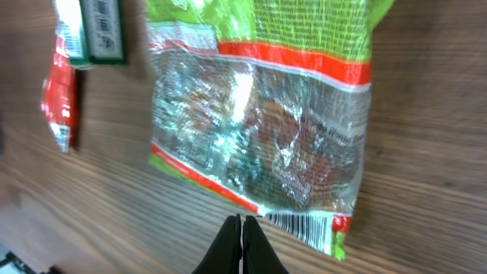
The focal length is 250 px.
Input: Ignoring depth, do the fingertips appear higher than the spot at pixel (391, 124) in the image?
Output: No.
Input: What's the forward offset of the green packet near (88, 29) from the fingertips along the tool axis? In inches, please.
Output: ~4.3 inches.
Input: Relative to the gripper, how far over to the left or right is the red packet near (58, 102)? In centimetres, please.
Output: Left by 17.4 centimetres.
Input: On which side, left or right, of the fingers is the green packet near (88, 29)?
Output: Left.
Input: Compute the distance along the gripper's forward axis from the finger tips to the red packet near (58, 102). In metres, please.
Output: ~0.150 metres.
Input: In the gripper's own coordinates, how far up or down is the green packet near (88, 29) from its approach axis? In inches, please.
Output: Up by 2.7 inches.
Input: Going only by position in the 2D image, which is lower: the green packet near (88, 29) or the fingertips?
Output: The fingertips.
